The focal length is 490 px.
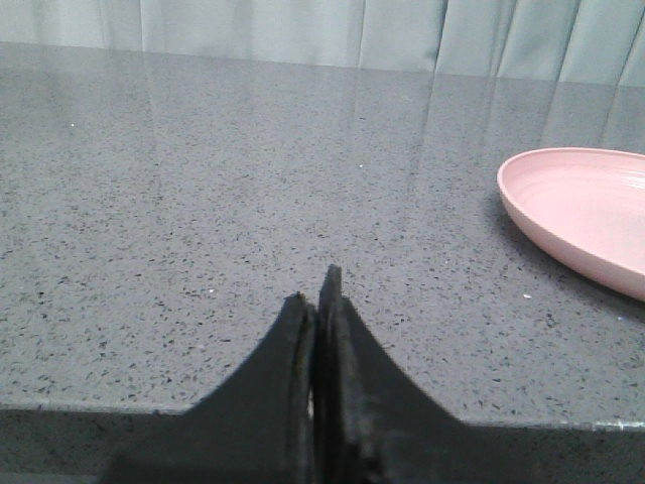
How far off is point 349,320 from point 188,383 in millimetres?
106

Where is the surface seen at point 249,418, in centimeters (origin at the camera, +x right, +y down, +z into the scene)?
(-1.0, 2.7, 6.6)

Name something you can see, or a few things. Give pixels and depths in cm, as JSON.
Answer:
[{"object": "pink plate", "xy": [585, 208], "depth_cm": 33.2}]

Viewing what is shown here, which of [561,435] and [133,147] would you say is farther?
[133,147]

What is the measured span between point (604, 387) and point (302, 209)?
186 millimetres

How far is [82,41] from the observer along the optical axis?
2.380 feet

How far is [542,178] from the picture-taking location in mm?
355

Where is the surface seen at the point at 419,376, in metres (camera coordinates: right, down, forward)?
(0.038, 0.061, 0.194)

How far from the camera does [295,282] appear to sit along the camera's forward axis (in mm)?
243

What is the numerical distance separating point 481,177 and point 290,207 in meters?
0.159

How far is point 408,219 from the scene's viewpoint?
1.020ft

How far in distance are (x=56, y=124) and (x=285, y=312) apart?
398mm

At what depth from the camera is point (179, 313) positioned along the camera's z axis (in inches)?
8.57

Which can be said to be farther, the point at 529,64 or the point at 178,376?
the point at 529,64

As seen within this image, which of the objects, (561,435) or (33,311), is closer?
(561,435)

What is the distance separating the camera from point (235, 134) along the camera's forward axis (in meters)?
0.435

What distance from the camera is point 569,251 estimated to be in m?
0.248

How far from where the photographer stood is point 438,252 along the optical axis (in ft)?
0.909
